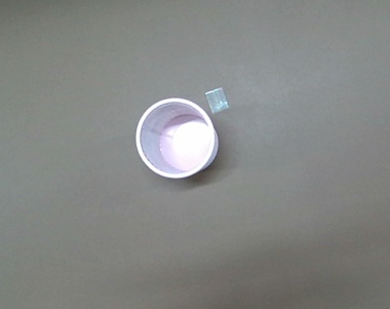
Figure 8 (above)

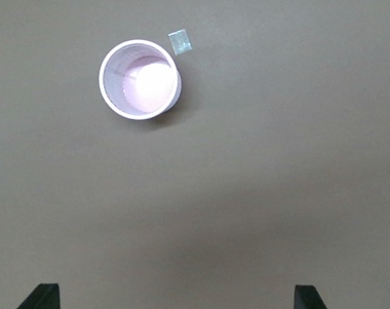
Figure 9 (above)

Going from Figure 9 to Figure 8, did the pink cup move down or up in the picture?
down
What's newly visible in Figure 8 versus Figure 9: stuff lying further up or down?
up
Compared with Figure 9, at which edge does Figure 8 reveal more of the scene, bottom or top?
top
